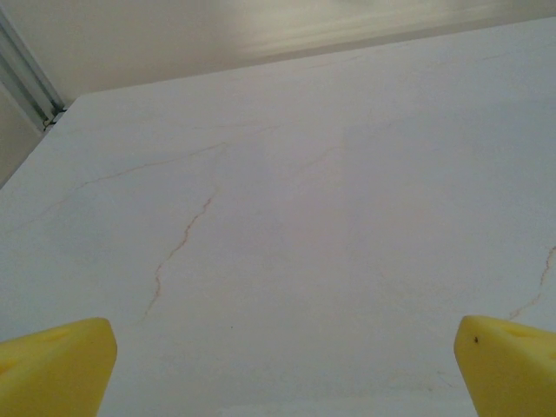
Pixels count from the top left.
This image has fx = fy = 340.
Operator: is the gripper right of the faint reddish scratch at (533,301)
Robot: no
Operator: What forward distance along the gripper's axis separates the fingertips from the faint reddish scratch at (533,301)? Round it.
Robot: 0.06 m
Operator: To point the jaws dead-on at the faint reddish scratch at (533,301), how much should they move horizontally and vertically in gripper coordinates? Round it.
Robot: right 0.12 m; down 0.04 m
